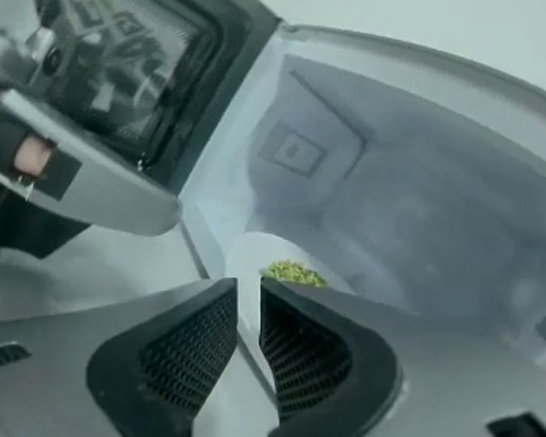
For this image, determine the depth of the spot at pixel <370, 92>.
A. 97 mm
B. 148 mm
B.
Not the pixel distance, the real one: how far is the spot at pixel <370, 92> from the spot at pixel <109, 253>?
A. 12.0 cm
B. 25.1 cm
B.
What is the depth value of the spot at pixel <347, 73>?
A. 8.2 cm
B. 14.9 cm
B.
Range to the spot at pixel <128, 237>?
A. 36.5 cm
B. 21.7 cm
B.
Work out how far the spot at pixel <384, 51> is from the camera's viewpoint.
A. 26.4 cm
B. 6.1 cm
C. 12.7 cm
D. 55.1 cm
C.
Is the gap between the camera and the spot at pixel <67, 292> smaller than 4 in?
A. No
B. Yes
A.
